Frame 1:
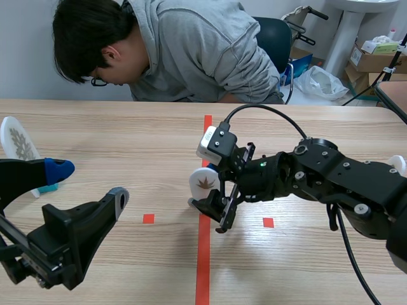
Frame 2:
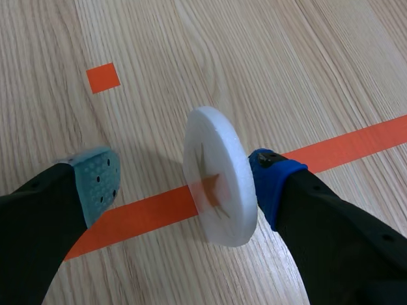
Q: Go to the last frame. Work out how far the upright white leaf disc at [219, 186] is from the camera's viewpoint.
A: Roughly 0.097m from the viewpoint.
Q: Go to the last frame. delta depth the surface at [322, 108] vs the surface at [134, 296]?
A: About 0.045m.
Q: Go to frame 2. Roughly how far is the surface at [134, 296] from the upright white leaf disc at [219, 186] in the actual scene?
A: Around 0.097m, point to point.
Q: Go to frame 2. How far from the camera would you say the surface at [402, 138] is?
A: I'd estimate 0.189m.
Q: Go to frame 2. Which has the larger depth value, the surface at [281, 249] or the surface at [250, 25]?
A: I think the surface at [250, 25].
